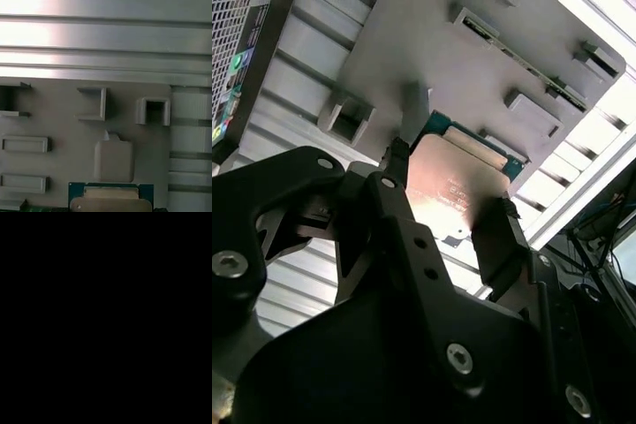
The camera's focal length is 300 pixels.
How far do you reckon the grey plastic fixture plate at (71, 122) is from the surface at (10, 165)?
[A] 0.176 metres
[B] 0.024 metres
[C] 0.047 metres
[D] 0.091 metres
[D]

Find the distance between the surface at (64, 154) and the surface at (198, 40).
[A] 0.434 metres
[B] 0.214 metres
[B]

Camera-to-grey plastic fixture plate at (71, 122) range?
[A] 0.098 metres
[B] 0.151 metres
[C] 0.232 metres
[D] 0.357 metres
[D]

